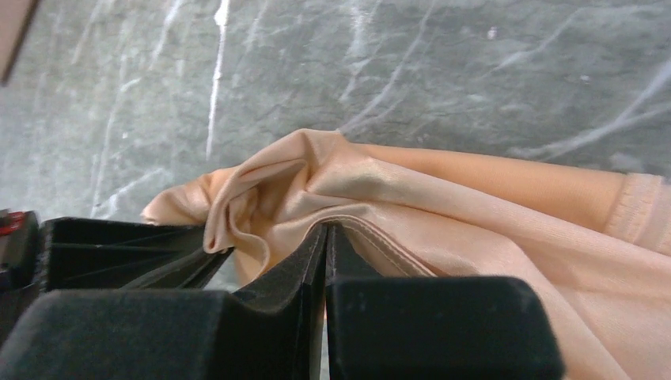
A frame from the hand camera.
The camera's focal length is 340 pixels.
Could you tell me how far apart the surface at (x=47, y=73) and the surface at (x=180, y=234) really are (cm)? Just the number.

29.0

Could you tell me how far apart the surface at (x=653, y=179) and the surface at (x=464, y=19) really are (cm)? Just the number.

8.2

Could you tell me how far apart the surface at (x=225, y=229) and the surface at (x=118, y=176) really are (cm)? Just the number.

18.0

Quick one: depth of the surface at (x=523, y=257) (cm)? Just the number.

10.9

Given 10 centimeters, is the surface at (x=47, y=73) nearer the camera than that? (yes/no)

no

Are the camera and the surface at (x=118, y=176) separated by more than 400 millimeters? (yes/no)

no

